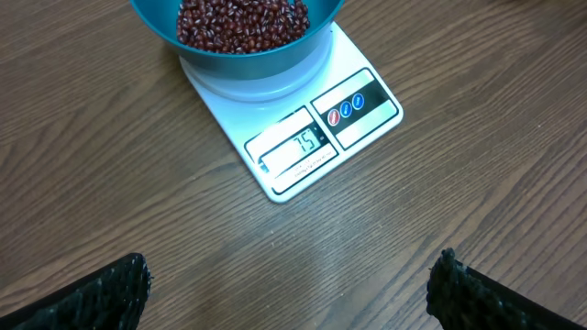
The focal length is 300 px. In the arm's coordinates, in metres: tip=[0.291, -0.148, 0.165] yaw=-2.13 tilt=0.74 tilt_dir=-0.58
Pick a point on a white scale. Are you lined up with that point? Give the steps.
White scale: pixel (300, 117)
Spot straight below the gripper: (289, 258)
Error right in the picture ≈ 0.009 m
Error up in the picture ≈ 0.123 m
Picture right, in the arm's axes = (cos(yaw), sin(yaw)) = (cos(-2.13), sin(-2.13)) = (-0.531, -0.848)
Picture up, in the arm's axes = (-sin(yaw), cos(yaw)) = (0.848, -0.531)
Move = error right * picture right + error up * picture up = 0.009 * (-0.531, -0.848) + 0.123 * (0.848, -0.531) = (0.100, -0.073) m
New position = tip + move = (0.291, -0.148) + (0.100, -0.073) = (0.391, -0.221) m
Distance to move = sqrt(0.100^2 + (-0.073)^2) = 0.124 m
Lined up (within 0.02 m)? 0.124 >= 0.02, so no
